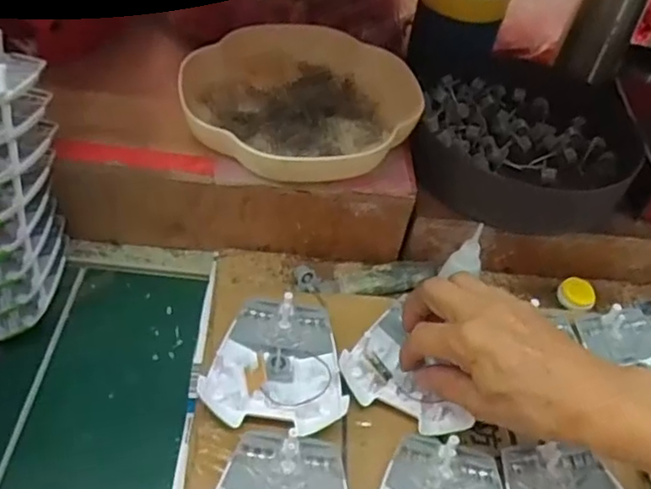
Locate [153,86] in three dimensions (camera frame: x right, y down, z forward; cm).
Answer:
(-15.9, -14.7, 55.7)

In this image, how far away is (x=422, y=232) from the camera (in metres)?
0.529

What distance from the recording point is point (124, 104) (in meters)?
0.531

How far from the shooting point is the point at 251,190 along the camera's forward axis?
1.604 ft

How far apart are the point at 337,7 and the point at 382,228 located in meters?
0.224

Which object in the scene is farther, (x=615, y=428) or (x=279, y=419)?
(x=279, y=419)

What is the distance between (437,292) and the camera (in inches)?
16.36

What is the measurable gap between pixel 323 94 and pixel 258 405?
10.44 inches

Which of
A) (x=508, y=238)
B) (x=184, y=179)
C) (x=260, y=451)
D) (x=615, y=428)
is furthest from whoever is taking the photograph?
(x=508, y=238)

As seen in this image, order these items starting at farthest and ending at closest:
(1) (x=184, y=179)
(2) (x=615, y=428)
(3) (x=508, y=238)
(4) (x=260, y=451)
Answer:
(3) (x=508, y=238) > (1) (x=184, y=179) > (4) (x=260, y=451) > (2) (x=615, y=428)

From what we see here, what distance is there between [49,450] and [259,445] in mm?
141

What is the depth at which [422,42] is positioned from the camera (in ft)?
2.110

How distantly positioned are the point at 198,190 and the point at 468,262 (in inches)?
9.03

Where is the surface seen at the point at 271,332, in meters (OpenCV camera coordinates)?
(-0.042, 0.068, 0.467)

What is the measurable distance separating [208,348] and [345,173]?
0.175 meters

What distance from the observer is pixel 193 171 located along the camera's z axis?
19.17 inches

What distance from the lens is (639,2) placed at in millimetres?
571

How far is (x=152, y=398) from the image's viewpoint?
437 millimetres

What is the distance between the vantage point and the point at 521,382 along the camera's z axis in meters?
0.353

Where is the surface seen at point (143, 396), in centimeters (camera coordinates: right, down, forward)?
(-13.2, 11.1, 43.7)

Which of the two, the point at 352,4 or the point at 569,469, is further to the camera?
the point at 352,4

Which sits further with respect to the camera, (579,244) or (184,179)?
(579,244)

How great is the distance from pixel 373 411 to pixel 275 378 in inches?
2.97
